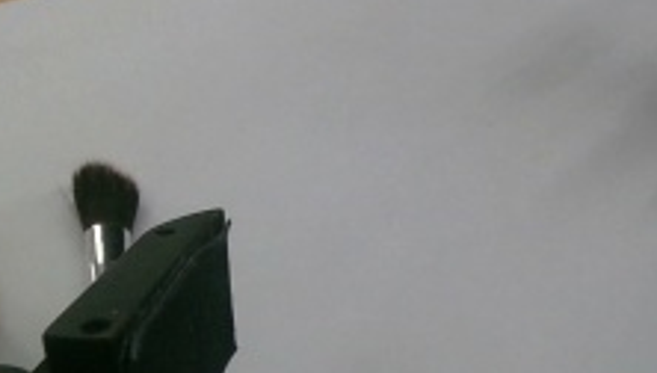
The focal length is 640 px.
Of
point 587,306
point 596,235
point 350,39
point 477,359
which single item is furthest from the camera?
point 350,39

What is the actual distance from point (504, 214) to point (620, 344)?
0.258 feet

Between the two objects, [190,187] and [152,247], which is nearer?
[152,247]

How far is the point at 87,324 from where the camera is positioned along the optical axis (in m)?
0.073

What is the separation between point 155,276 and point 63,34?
0.332 m

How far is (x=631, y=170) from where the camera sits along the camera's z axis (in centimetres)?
32.0

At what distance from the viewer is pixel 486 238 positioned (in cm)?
27.2

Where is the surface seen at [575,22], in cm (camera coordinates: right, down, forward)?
(17.6, -11.6, 45.0)

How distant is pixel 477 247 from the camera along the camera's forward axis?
0.268 m

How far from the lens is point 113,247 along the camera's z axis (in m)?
0.241

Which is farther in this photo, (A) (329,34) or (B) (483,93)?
(A) (329,34)

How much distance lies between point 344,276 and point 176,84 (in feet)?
0.508

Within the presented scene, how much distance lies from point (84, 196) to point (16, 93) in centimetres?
10.8

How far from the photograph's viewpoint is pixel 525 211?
0.946 feet

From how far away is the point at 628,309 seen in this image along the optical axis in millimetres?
246

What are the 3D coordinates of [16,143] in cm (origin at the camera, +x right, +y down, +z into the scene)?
(-13.6, -1.8, 29.7)

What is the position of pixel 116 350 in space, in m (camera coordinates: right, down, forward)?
(-0.023, 0.018, 0.070)

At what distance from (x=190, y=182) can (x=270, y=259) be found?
5.8cm

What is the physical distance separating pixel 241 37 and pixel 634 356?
27.7 centimetres

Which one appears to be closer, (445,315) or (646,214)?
(445,315)

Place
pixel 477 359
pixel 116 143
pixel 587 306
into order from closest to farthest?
pixel 477 359
pixel 587 306
pixel 116 143

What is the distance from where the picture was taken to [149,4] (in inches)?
16.26

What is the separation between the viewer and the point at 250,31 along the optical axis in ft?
1.305
